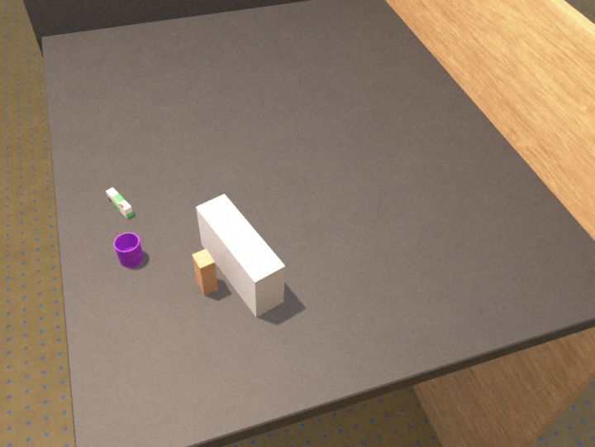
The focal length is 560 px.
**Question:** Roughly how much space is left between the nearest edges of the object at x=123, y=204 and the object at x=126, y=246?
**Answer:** 58 millimeters

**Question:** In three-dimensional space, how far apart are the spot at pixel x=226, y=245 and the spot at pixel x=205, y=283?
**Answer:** 63 millimeters

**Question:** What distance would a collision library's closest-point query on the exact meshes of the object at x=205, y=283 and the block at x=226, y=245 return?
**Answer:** 17 millimeters

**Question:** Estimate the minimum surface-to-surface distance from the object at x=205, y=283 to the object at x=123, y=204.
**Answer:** 160 millimeters

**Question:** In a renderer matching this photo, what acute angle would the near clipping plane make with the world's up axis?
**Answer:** 49°

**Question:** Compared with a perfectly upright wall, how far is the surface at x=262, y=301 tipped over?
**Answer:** 0°

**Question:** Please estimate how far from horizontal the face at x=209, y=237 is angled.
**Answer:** 90°

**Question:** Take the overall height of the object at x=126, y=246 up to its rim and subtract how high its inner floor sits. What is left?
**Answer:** 30 millimeters

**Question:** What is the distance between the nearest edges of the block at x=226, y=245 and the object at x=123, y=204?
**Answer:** 119 millimeters

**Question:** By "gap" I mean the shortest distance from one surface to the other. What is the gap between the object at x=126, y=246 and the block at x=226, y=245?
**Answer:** 81 millimeters

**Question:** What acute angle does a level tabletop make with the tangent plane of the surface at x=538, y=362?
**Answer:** 90°

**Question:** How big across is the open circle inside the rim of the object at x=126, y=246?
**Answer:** 31 millimeters

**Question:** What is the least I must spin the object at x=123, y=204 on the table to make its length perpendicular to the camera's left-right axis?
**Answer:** 45°

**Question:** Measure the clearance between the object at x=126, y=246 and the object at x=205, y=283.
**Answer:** 86 millimeters

